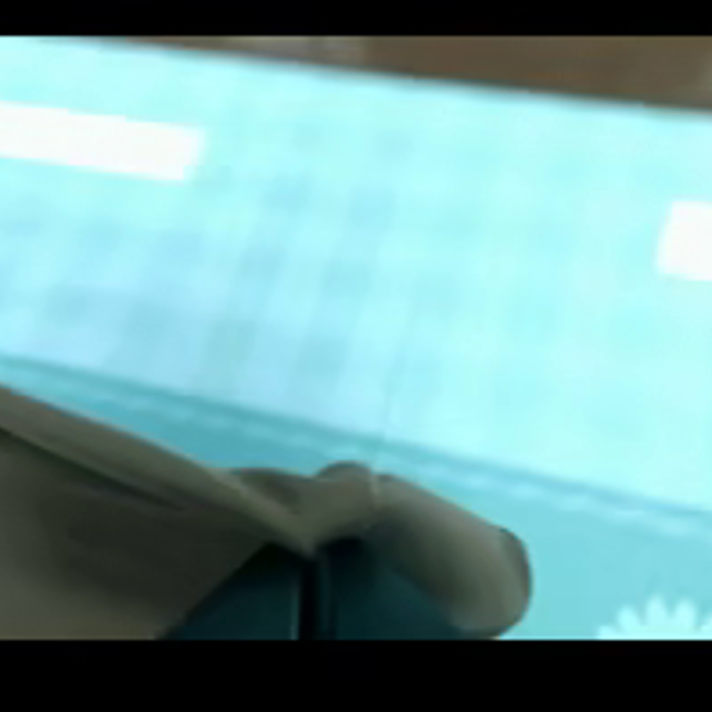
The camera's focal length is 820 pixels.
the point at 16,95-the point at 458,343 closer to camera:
the point at 458,343
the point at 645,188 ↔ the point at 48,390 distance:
529 mm
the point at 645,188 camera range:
712 mm
